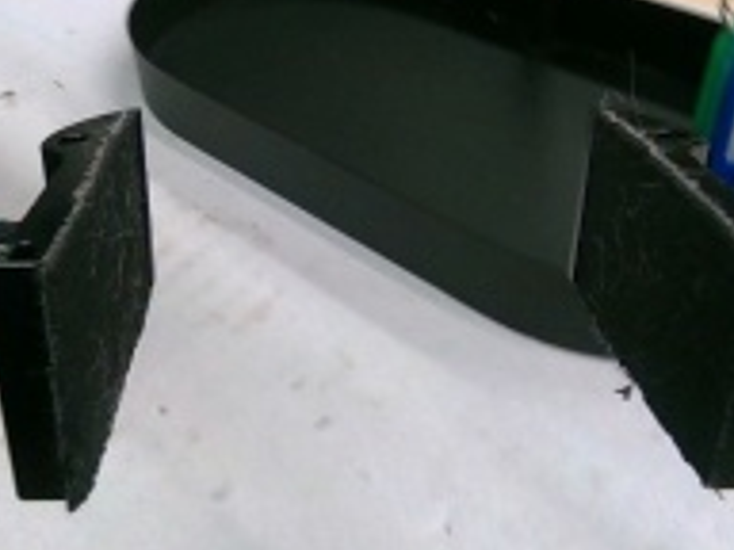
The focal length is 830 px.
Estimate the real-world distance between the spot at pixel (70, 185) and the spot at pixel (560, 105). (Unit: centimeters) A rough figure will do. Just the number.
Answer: 27
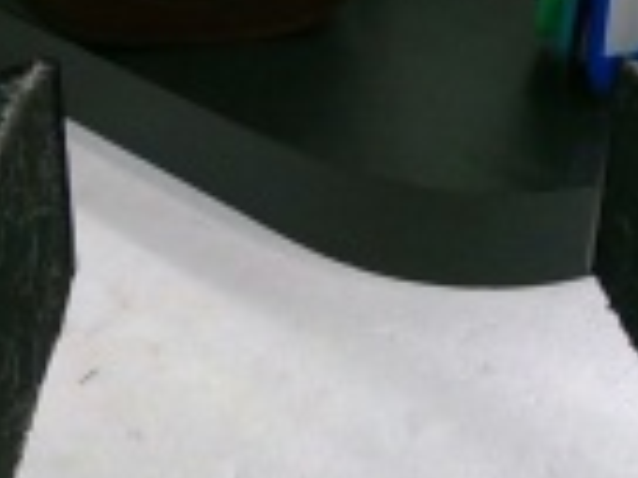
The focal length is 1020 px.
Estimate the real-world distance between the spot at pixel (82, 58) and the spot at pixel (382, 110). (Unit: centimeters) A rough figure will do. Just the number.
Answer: 8
